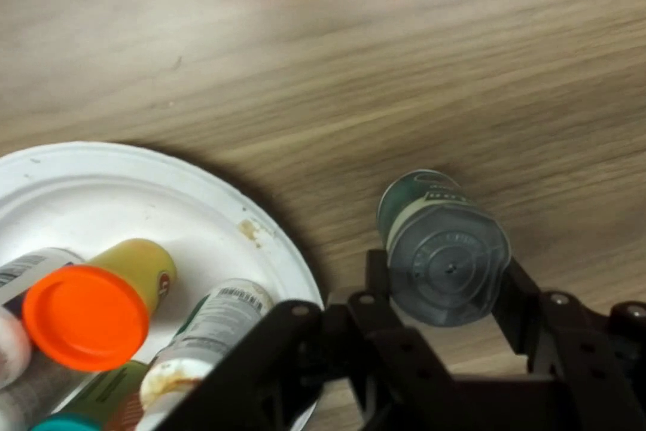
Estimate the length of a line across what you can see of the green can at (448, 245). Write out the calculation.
True size ≈ 4.1 cm
Edge pixels: (386, 258), (505, 234)
Size in pixels = sqrt((505 - 386)^2 + (258 - 234)^2) = 121 px
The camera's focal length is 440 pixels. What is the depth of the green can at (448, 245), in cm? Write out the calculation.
Distance from the camera = focal length * true size / size in pixels = 440 * 4.1 / 121 = 14.9 cm
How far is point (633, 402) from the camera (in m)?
0.079
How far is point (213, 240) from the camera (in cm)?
23.7
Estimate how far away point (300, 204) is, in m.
0.232
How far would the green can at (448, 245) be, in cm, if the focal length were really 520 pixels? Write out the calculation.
Distance from the camera = focal length * true size / size in pixels = 520 * 4.1 / 121 = 17.6 cm
